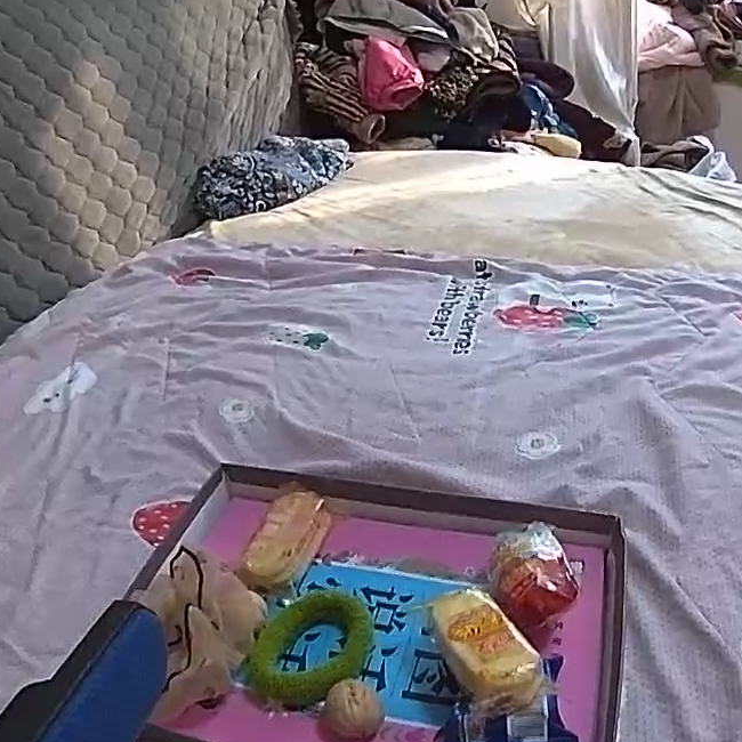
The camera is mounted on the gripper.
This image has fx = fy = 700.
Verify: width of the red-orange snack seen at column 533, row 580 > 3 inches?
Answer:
no
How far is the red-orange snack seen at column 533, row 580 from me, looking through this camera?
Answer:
~15.9 inches
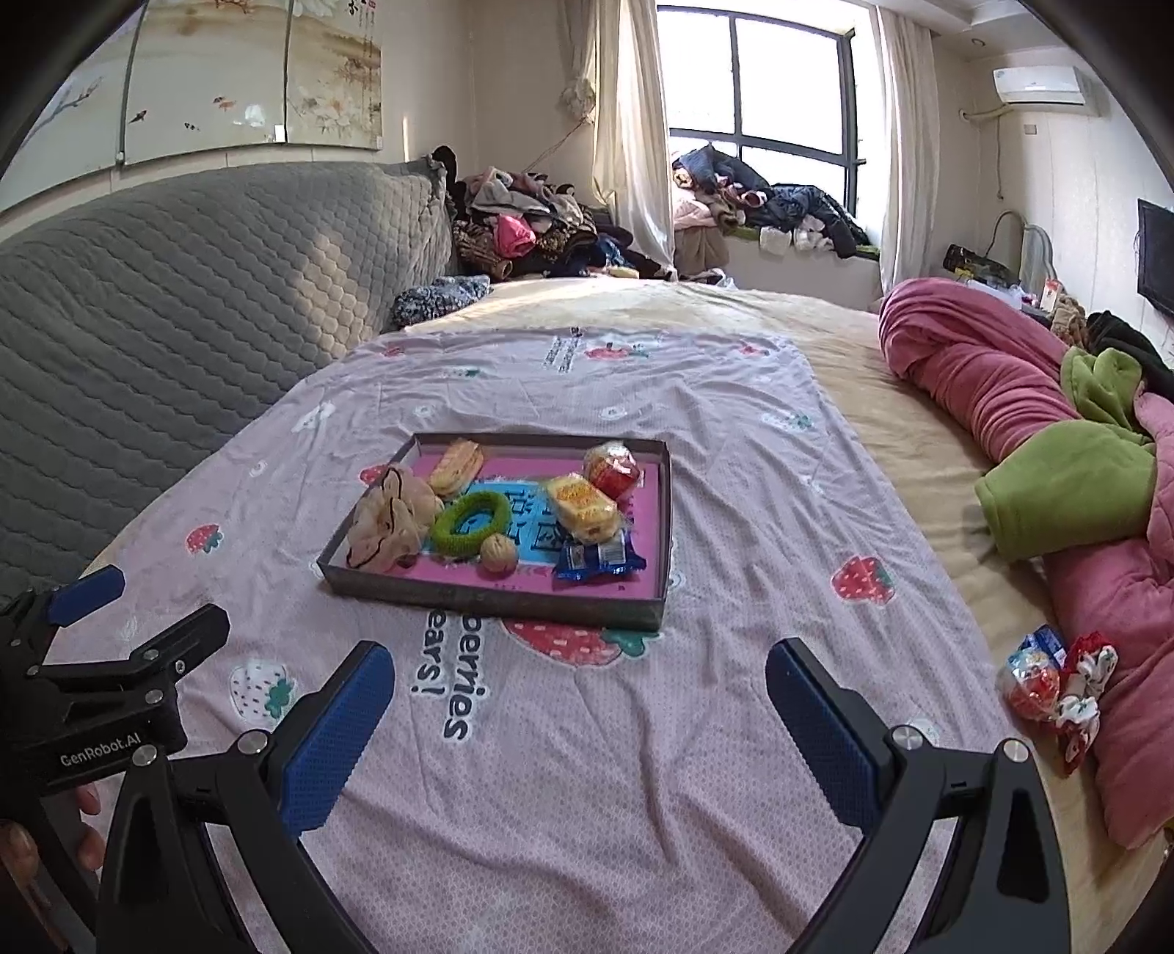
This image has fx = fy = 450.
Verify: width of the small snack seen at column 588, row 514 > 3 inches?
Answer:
no
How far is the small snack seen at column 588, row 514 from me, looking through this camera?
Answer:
~14.0 inches
